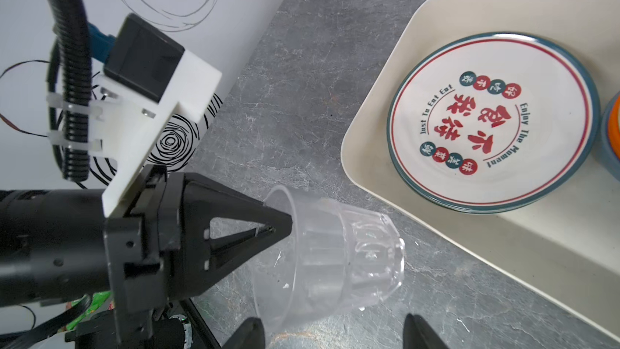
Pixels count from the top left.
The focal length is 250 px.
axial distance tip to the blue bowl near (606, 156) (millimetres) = 144
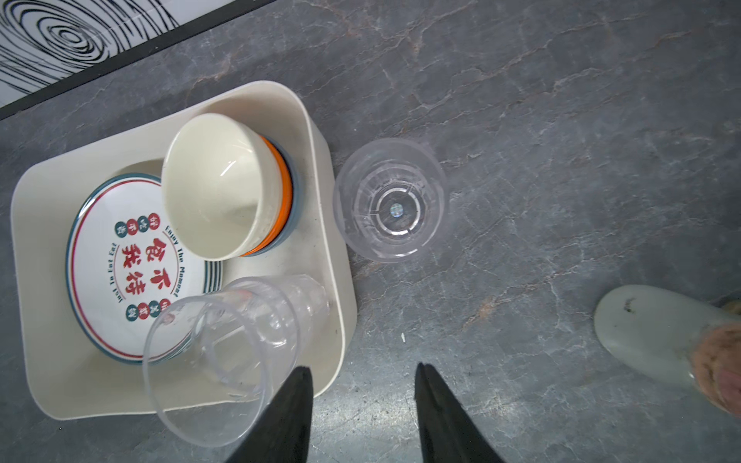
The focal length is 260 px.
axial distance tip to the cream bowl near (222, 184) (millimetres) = 192
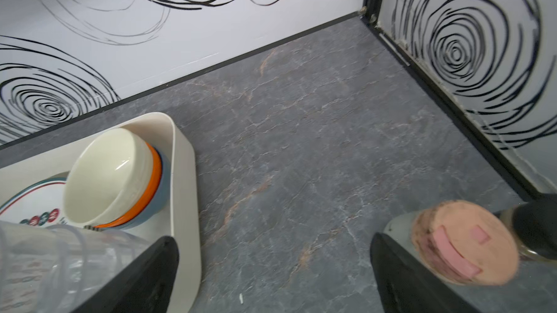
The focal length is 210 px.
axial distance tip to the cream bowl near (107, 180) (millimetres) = 172
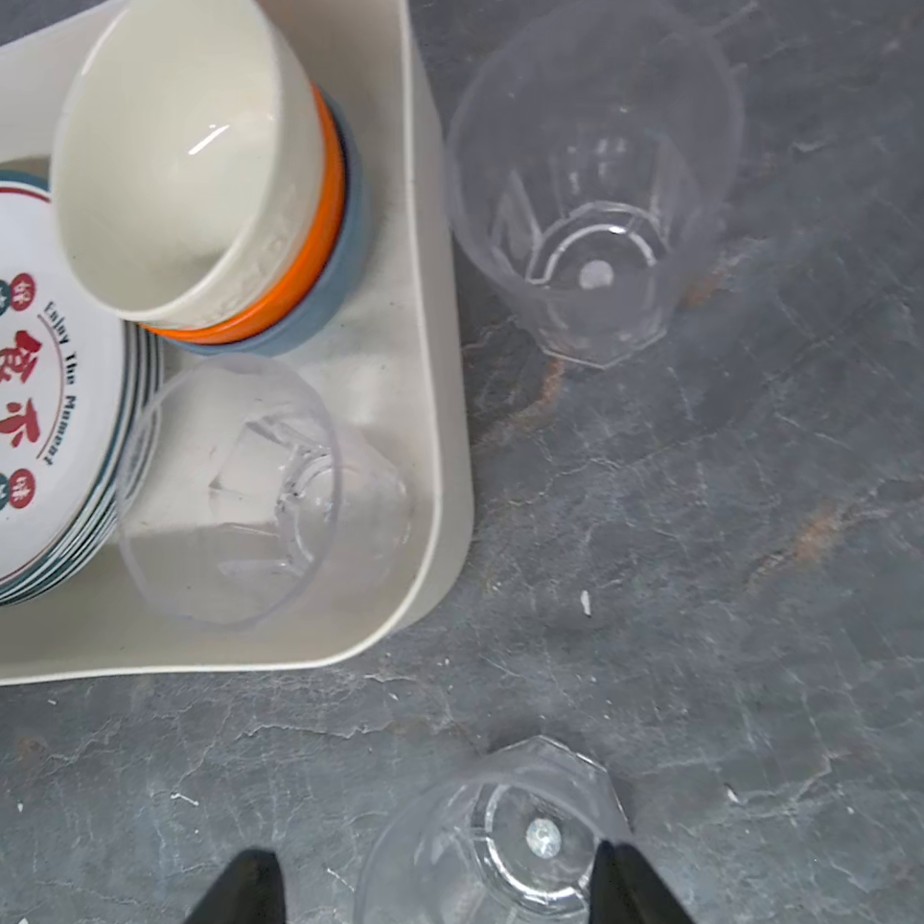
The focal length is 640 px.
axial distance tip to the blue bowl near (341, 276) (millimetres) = 208
